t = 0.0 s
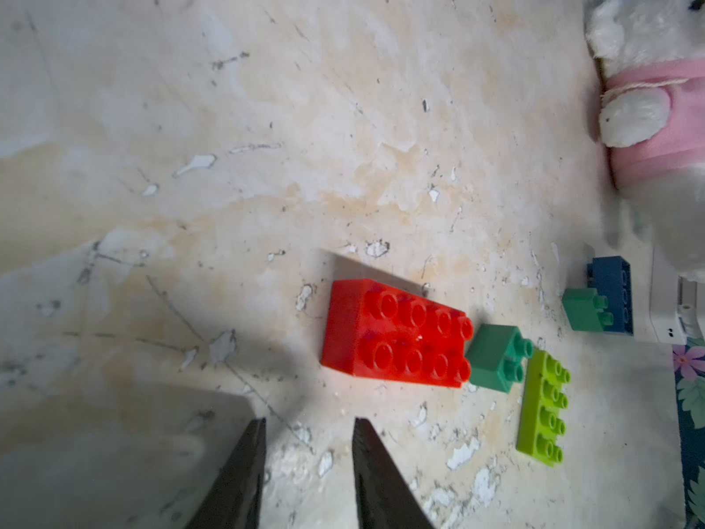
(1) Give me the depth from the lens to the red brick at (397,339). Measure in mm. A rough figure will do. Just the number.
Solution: 113
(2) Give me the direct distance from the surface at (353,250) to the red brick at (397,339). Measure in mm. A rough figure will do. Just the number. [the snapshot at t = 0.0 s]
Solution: 39
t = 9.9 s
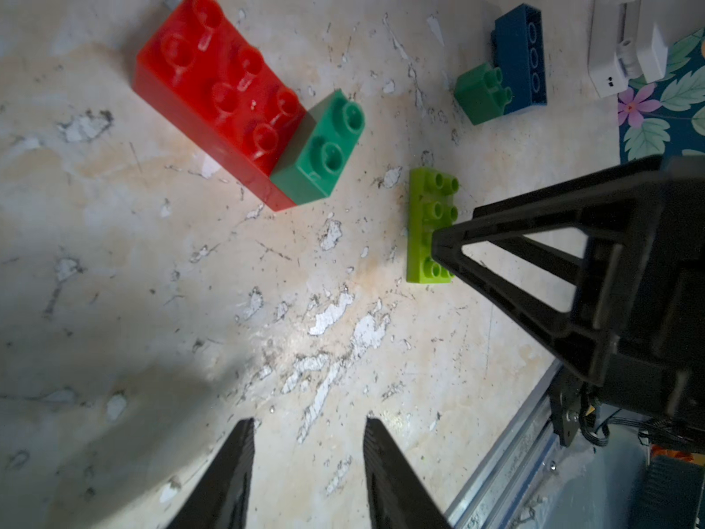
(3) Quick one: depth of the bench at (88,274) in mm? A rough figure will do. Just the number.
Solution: 83
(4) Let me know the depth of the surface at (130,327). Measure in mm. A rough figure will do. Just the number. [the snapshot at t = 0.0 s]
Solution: 74
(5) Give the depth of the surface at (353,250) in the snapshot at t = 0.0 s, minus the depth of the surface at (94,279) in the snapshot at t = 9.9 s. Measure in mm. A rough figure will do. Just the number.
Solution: 45
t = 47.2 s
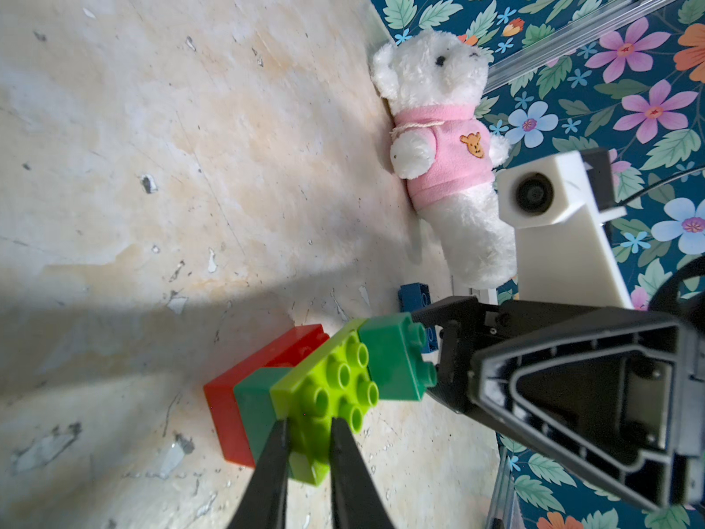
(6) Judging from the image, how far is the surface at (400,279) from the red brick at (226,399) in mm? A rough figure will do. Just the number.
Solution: 221
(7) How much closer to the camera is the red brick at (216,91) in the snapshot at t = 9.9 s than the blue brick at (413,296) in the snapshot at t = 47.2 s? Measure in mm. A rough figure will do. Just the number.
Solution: 199
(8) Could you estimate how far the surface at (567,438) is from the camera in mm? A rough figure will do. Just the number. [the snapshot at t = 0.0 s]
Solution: 254
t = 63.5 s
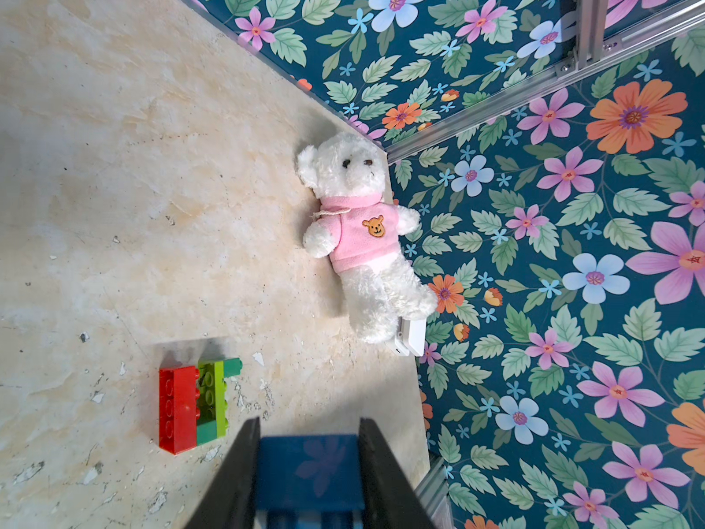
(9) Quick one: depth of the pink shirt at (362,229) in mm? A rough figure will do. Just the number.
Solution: 453
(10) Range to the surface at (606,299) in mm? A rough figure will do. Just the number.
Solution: 600
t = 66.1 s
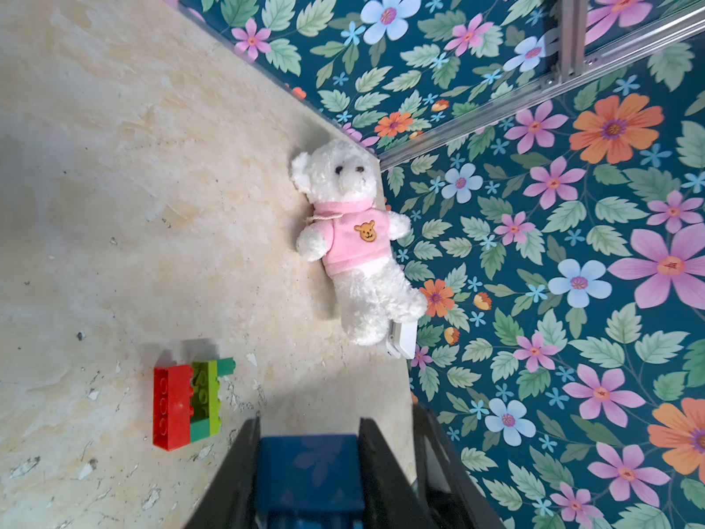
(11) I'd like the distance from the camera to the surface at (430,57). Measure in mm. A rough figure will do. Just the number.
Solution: 551
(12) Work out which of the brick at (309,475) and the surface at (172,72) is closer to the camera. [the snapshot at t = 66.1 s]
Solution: brick at (309,475)
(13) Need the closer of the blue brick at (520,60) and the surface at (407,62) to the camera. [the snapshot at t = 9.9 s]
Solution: surface at (407,62)
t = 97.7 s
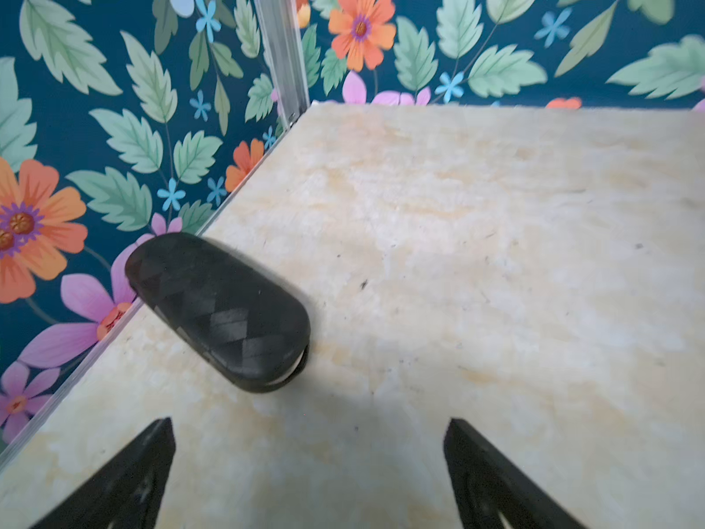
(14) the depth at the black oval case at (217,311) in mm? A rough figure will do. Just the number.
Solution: 180
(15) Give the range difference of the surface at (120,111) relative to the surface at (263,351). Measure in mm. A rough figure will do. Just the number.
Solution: 72
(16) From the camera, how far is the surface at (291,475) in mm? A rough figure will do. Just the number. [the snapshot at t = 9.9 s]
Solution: 133
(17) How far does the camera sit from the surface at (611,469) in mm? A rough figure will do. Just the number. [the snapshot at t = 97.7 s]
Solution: 150
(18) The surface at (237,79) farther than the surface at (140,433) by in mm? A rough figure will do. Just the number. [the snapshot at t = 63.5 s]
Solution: 165
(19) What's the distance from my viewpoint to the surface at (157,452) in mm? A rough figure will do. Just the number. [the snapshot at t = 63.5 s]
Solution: 236
